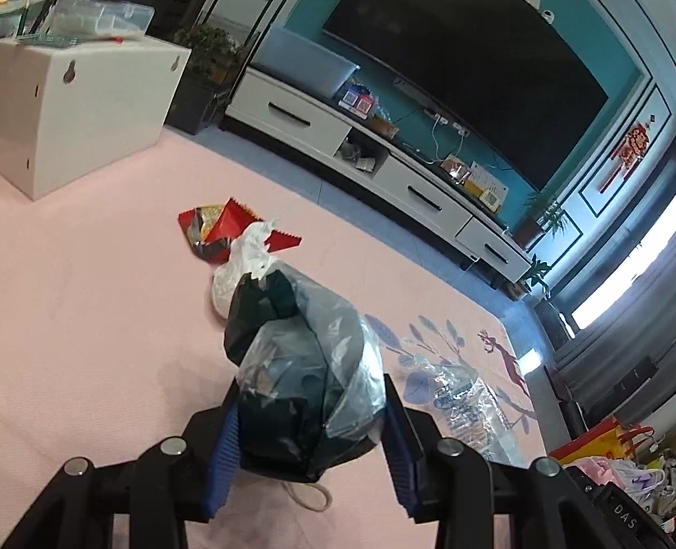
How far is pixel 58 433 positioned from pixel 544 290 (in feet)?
9.50

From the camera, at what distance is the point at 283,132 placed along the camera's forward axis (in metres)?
1.59

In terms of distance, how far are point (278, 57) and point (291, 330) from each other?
5.832ft

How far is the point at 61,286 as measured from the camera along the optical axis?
158 millimetres

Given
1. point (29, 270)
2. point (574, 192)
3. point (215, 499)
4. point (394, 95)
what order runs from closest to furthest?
point (215, 499), point (29, 270), point (394, 95), point (574, 192)

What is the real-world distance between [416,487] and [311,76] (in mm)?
1776

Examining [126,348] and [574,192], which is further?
[574,192]

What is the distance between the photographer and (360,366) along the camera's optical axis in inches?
3.81

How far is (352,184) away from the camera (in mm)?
1775

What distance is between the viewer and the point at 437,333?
36.7 centimetres

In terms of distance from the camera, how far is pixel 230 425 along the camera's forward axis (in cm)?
8.4

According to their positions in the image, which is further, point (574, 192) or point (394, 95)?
point (574, 192)

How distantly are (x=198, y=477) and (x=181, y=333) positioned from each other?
0.475 ft

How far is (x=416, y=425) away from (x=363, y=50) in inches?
75.85

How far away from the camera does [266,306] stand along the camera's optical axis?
11.3cm

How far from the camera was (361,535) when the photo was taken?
0.507ft

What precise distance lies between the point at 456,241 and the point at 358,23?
4.477 feet

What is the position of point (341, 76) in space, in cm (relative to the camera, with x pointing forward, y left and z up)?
(148.2, -3.3, 99.1)

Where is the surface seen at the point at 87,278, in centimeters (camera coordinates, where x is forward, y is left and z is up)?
(17.3, 16.0, 0.0)

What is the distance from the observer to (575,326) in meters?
2.33

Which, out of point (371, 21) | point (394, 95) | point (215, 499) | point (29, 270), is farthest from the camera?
point (394, 95)

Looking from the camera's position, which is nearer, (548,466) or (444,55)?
(548,466)

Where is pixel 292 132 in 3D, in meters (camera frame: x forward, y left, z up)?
(1.591, 0.219, 0.721)
